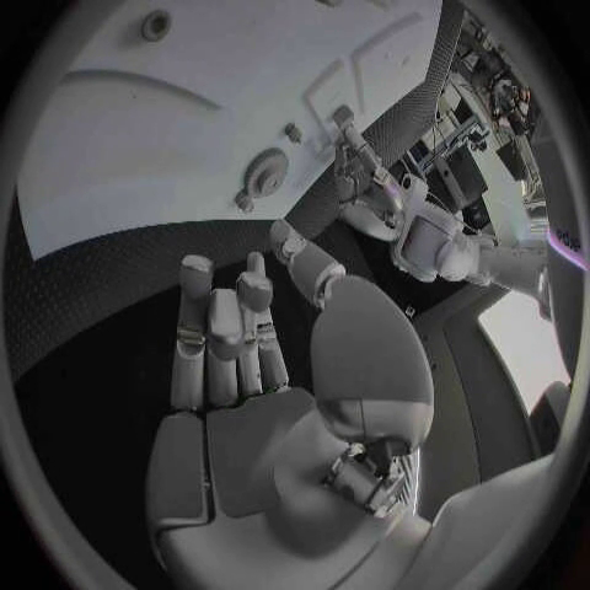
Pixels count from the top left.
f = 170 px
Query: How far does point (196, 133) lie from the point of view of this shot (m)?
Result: 0.094 m
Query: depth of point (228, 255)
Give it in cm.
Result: 32.4 cm
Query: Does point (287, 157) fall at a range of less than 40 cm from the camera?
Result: Yes
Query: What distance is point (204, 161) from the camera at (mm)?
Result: 122 mm
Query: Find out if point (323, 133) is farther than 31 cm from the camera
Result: No
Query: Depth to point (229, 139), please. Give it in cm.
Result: 12.0 cm
